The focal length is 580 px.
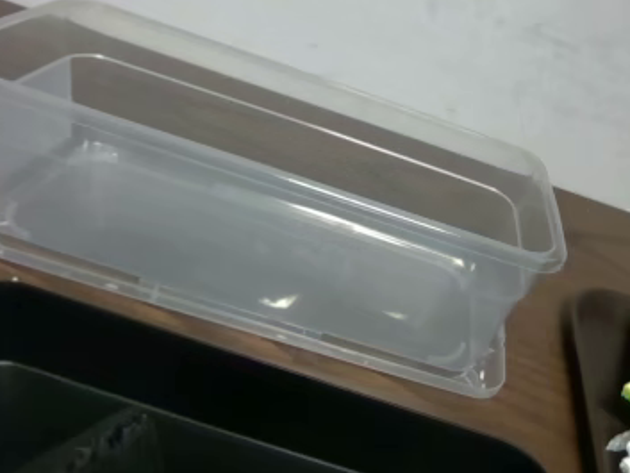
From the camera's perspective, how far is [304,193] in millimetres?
275

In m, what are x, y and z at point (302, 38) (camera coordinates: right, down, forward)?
(-0.011, -0.200, 0.591)

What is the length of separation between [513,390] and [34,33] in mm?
346

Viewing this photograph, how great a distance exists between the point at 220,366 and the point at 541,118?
44.9 centimetres

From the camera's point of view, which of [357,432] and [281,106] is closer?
[357,432]

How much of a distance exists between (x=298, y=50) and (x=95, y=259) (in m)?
0.34

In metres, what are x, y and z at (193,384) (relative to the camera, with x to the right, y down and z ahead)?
(-0.053, 0.067, 0.273)

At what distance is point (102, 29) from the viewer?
0.39 m

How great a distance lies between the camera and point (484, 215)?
395 millimetres

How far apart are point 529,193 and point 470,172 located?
0.05m

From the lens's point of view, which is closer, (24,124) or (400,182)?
(24,124)

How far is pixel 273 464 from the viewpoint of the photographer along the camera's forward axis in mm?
269

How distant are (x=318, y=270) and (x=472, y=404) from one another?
118 mm

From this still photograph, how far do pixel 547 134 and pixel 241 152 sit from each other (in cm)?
32.9

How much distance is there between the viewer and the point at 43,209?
33.2 cm

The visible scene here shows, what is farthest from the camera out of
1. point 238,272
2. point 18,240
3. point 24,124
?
point 18,240

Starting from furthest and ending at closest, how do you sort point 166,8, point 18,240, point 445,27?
point 166,8, point 445,27, point 18,240

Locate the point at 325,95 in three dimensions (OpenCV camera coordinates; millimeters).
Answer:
(9, -95, 394)

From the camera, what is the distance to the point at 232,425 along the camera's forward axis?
27.9cm

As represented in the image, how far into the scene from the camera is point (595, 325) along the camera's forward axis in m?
0.41

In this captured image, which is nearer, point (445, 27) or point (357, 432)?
point (357, 432)

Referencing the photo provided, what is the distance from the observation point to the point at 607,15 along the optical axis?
505mm

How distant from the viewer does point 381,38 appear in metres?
0.57
